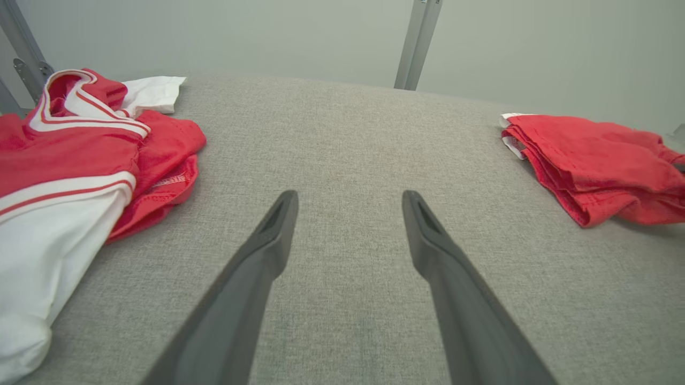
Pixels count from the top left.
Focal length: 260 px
farther from lens, pixel (426, 123) or pixel (520, 213): Pixel (426, 123).
farther from lens, pixel (278, 182) or pixel (208, 52): Pixel (208, 52).
farther from lens, pixel (248, 136) or pixel (237, 209): Pixel (248, 136).
pixel (110, 102) distance from lens: 24.5 cm.
